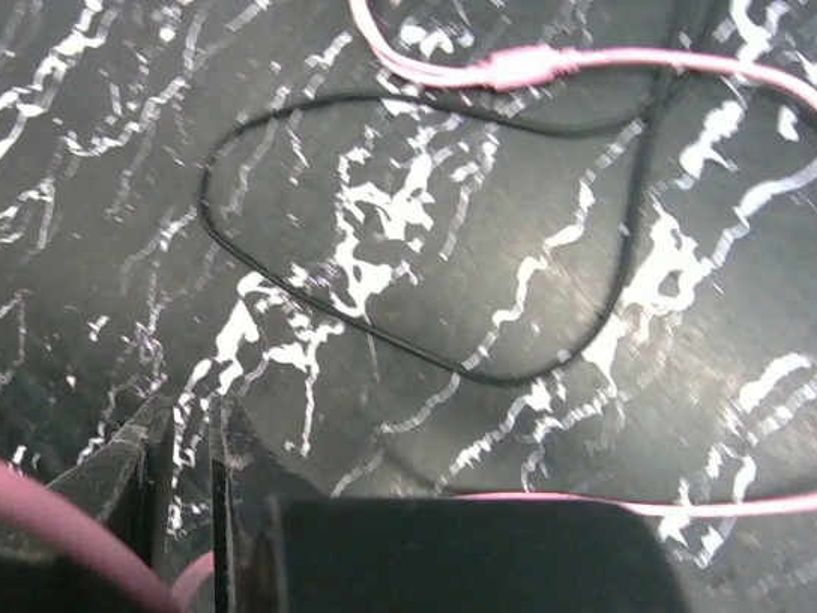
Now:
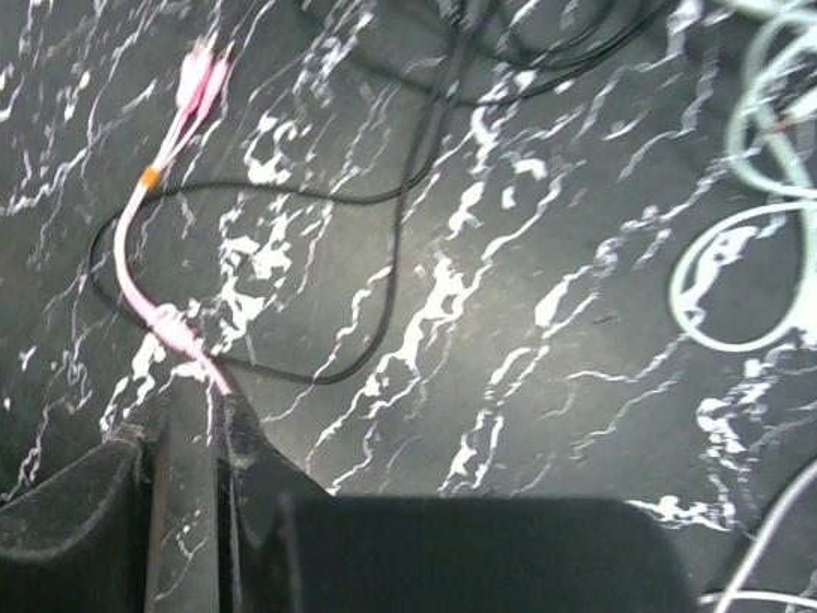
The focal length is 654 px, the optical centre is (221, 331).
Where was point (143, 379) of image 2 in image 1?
[228, 362]
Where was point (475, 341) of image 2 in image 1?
[715, 342]
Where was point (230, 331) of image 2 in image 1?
[343, 307]
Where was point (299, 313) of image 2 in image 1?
[441, 288]
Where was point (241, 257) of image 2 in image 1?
[365, 211]
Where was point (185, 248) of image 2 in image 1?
[293, 198]
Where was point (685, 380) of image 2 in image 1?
out of view
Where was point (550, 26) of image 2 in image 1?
out of view
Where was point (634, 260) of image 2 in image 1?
out of view
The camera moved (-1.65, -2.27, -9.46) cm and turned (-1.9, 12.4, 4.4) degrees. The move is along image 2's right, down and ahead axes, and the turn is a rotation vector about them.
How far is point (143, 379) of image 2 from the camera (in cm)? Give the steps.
Match in image 1: (228, 362)
Lens distortion: small
Corrected for the turn = (228, 362) rotated by (1.9, -12.4, -4.4) degrees = (86, 346)
Shift in x = 86 - 143 = -57 px
Pixels from centre = 86 - 221 = -135 px
Depth = (focal length × move right - pixels from centre × move ahead) / shift = (654 × (-1.65) - (-135) × (-9.46)) / (-57) = (-1079.1 - 1277.1) / (-57) = -2356.2 / (-57) = 41.3 cm
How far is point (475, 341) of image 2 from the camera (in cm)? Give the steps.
Match in image 1: (715, 342)
Lens distortion: small
Corrected for the turn = (715, 342) rotated by (1.9, -12.4, -4.4) degrees = (520, 292)
Shift in y = 292 - 341 = -49 px
Pixels from centre = 292 - 331 = -39 px
Depth = (focal length × move down - pixels from centre × move ahead) / shift = (654 × (-2.27) - (-39) × (-9.46)) / (-49) = (-1484.58 - 368.94) / (-49) = -1853.52 / (-49) = 37.8 cm
